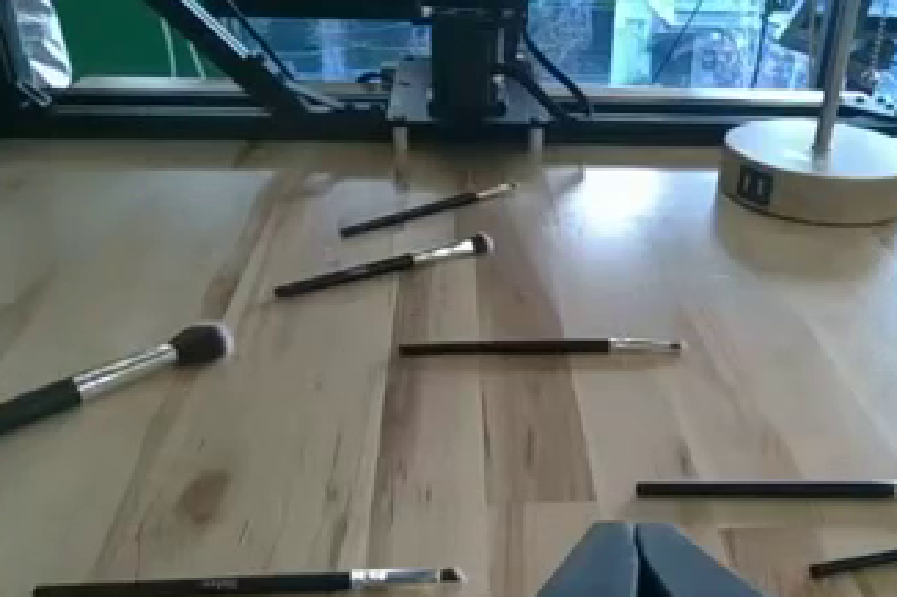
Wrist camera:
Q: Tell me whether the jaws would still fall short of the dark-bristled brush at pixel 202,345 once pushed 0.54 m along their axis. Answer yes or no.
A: No
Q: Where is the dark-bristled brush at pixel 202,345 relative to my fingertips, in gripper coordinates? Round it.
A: Left 0.18 m; down 0.07 m; forward 0.31 m
